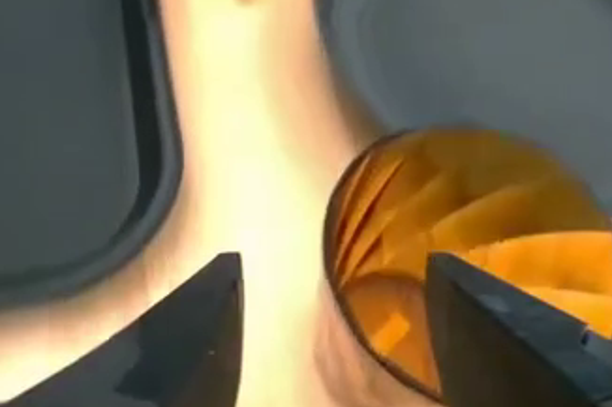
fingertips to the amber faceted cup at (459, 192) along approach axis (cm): 8.9
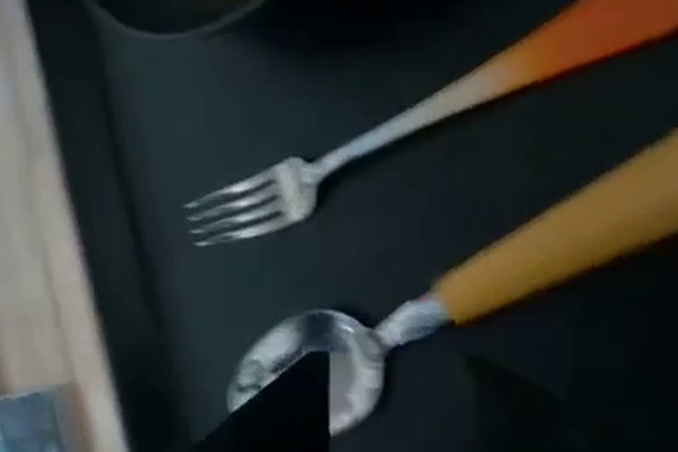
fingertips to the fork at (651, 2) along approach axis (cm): 5.3
